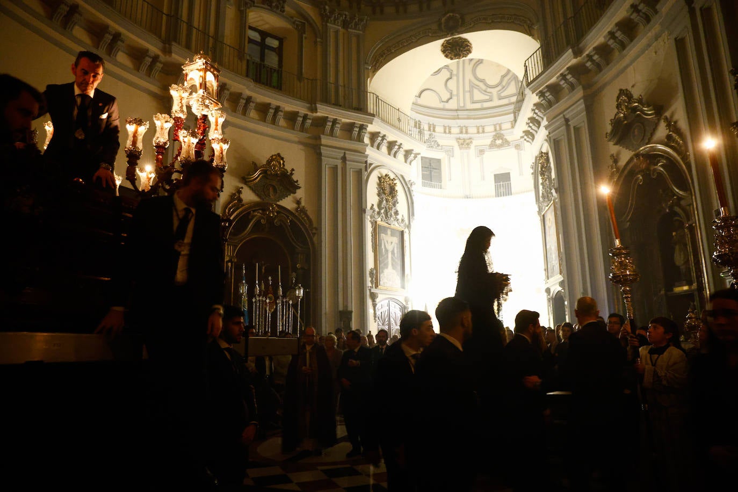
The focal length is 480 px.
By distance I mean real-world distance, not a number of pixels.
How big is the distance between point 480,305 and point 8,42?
985 cm

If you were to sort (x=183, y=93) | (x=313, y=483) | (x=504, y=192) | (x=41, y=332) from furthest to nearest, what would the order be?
(x=504, y=192)
(x=183, y=93)
(x=313, y=483)
(x=41, y=332)

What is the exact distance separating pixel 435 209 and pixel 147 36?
538 inches

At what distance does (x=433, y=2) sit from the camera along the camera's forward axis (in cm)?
1680

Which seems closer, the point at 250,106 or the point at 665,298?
the point at 665,298

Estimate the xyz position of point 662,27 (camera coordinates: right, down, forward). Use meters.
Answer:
(5.33, -3.97, 8.68)

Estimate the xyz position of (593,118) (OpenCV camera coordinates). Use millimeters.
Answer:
(5279, -3003, 11258)

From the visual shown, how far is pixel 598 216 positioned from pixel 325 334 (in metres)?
7.63

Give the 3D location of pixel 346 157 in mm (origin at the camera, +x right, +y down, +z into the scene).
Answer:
(-704, -2790, 15102)

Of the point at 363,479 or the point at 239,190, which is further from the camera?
the point at 239,190

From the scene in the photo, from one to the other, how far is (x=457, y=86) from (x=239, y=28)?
472 inches

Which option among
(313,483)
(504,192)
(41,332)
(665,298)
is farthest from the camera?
(504,192)

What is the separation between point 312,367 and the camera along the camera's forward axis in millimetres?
7145

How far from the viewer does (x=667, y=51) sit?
8688 millimetres

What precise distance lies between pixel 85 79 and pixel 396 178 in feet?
44.0

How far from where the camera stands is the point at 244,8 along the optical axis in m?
14.1

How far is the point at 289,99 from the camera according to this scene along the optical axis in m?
14.2

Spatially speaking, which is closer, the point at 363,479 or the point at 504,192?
the point at 363,479

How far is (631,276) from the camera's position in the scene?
5117 millimetres

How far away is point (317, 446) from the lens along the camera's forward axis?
22.4 feet

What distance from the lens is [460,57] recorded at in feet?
57.5

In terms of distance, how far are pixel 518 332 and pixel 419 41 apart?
1487cm

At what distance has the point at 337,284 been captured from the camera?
46.1ft
